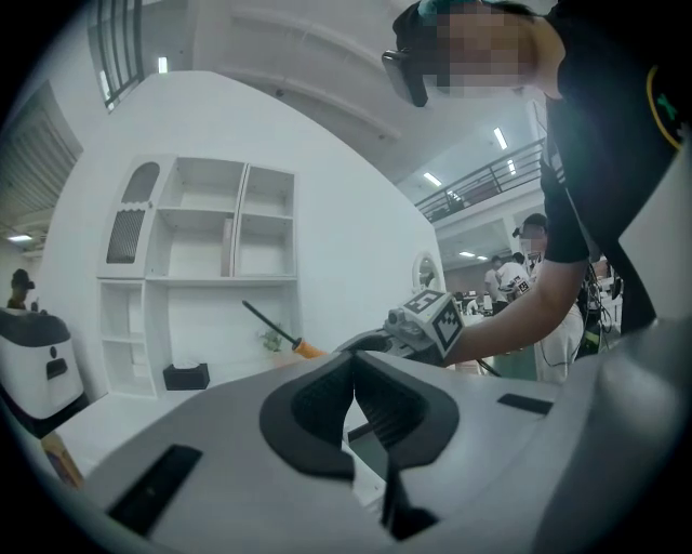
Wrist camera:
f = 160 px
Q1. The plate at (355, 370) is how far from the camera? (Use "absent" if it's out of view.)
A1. absent

